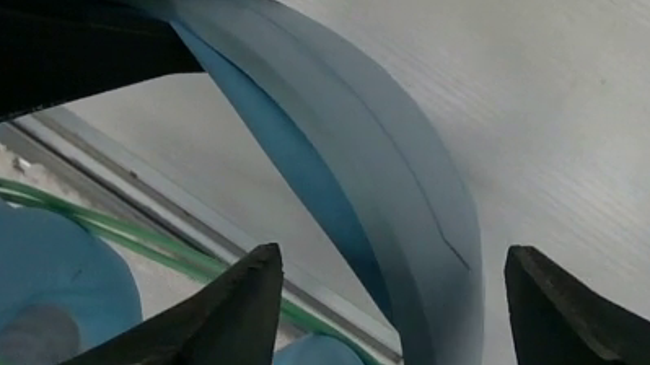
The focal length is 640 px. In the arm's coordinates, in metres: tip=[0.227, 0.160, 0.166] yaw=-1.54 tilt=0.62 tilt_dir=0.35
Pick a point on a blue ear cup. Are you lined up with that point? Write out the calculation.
Blue ear cup: pixel (12, 263)
Going straight down, the gripper lands at: (390, 255)
Gap right in the image ≈ -0.117 m
Gap up in the image ≈ -0.016 m
Image right, in the arm's axes = (cos(yaw), sin(yaw)) = (cos(-1.54), sin(-1.54)) = (0.031, -1.000)
Image up, in the arm's axes = (-sin(yaw), cos(yaw)) = (1.000, 0.031)
Move = gap right × image right + gap up × image up = -0.117 × (0.031, -1.000) + (-0.016) × (1.000, 0.031) = (-0.020, 0.117) m
Target = tip + move = (0.227, 0.160) + (-0.020, 0.117) = (0.207, 0.277) m
Distance to move = √((-0.020)² + 0.117²) = 0.119 m
Lined up (within 0.02 m)? 0.119 ≥ 0.02, so no
